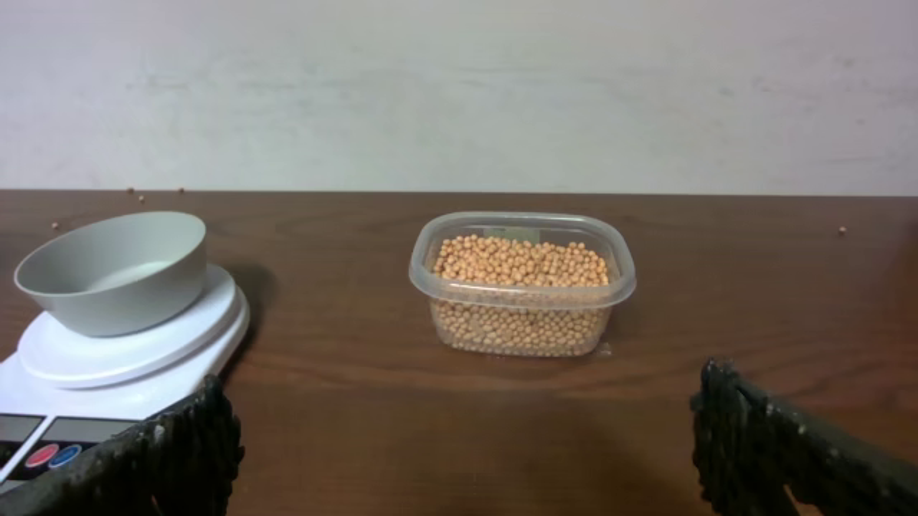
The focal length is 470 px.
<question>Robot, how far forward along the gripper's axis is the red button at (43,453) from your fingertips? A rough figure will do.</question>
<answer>12cm</answer>
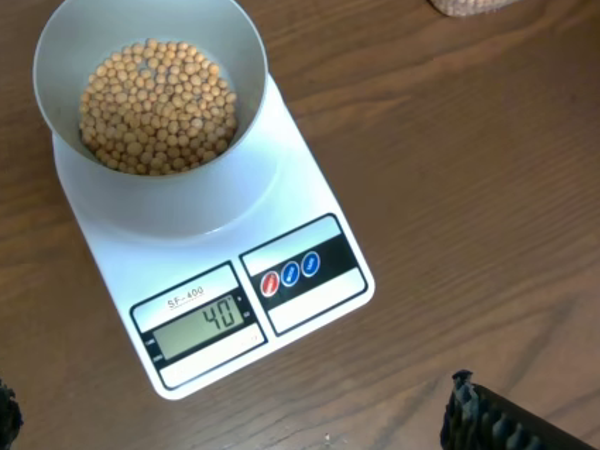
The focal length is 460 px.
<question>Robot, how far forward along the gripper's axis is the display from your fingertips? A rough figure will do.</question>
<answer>16cm</answer>
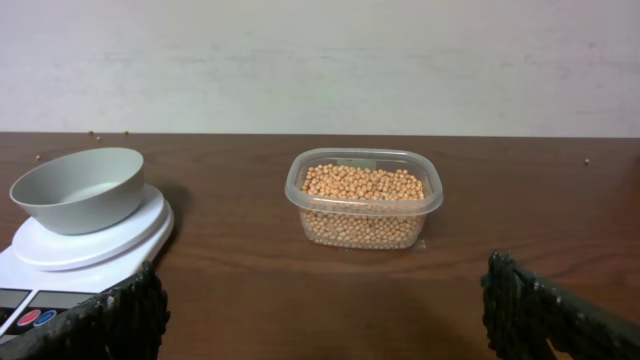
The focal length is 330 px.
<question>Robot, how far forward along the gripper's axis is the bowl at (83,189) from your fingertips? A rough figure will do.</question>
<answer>27cm</answer>
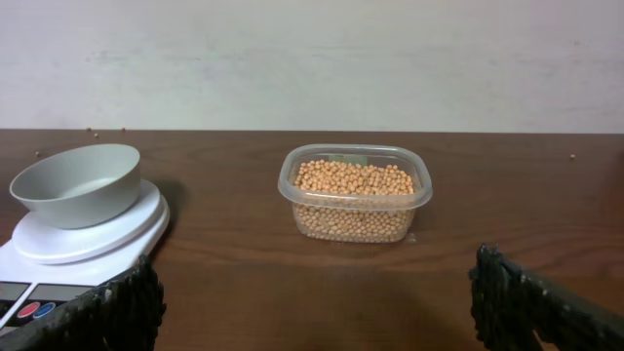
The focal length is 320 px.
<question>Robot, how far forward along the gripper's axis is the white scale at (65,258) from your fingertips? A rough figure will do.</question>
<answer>16cm</answer>
